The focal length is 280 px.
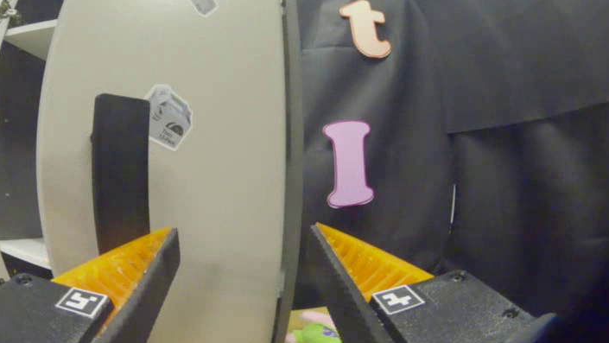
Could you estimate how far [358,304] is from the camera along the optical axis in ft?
0.295

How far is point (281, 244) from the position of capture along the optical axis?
1.094 ft

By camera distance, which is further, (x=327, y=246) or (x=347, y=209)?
(x=347, y=209)

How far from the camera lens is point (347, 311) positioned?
0.317 ft

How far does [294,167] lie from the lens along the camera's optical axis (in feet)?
1.087

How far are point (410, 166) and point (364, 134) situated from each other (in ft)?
0.741

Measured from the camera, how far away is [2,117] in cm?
24.9

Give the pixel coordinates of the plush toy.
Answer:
(315, 339)

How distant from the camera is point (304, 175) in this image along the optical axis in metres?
0.863

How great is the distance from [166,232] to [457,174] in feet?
3.464

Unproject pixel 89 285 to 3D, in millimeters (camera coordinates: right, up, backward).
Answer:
(-78, -58, -76)

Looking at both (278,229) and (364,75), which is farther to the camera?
(364,75)

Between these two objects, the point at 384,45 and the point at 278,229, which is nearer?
the point at 278,229

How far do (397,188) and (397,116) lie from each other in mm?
285

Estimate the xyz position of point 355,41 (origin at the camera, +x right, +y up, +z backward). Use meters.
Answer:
(0.213, 0.522, -0.900)

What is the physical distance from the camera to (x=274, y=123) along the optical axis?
311 mm

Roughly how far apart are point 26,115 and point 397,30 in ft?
4.084

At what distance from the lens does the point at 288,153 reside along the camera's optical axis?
0.329 meters
